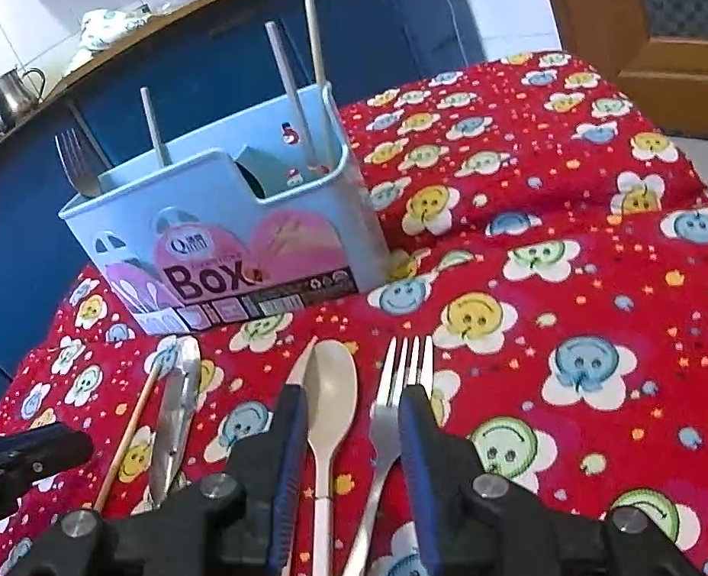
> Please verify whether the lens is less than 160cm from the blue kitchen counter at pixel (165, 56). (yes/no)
Yes
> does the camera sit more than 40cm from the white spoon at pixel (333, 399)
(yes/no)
No
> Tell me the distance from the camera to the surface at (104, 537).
6.5cm
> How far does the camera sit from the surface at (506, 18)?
128.4cm
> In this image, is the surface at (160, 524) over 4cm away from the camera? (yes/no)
Yes
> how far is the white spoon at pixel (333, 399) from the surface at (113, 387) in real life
18.0cm
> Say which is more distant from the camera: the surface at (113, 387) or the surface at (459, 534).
The surface at (113, 387)
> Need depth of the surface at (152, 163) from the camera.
29.3cm
